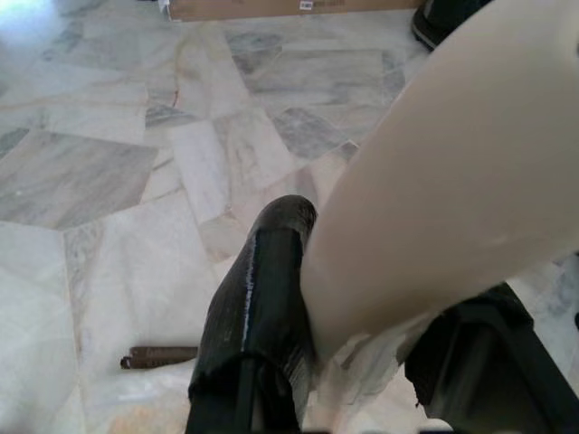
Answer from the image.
[request] please estimate depth for point (53, 349)
No need to be exact.
[reply] 73 cm.
[request] please estimate depth for the dustpan handle at pixel (451, 181)
No need to be exact.
[reply] 8 cm.
[request] please estimate depth for point (404, 293)
No need to be exact.
[reply] 10 cm.
[request] please estimate depth for point (529, 27)
No need to be exact.
[reply] 7 cm.
[request] please estimate depth for point (543, 127)
No need to be exact.
[reply] 7 cm.
[request] please estimate depth for point (66, 278)
No need to be exact.
[reply] 82 cm.
[request] camera to point (205, 245) distance pls
No need to be exact.
[reply] 87 cm.
[request] How far back from the lens is point (497, 65)? No need to be exact.
[reply] 7 cm.
